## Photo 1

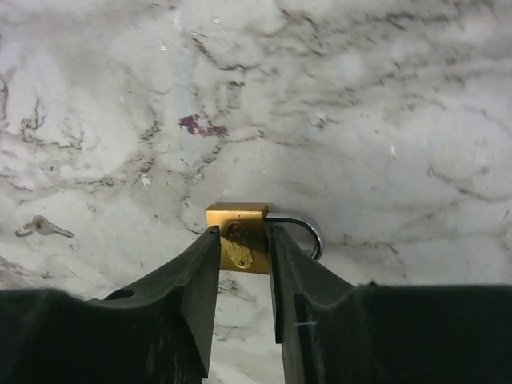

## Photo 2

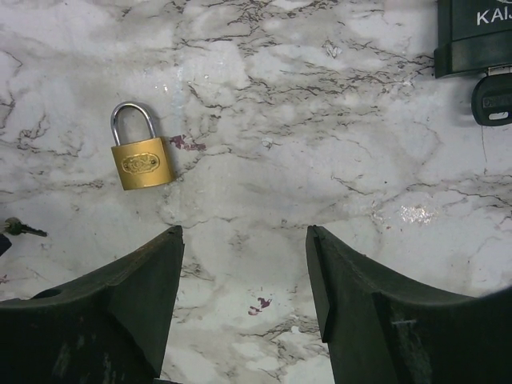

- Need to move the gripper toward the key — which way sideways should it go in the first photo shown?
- left
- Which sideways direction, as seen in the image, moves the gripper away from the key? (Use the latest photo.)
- right
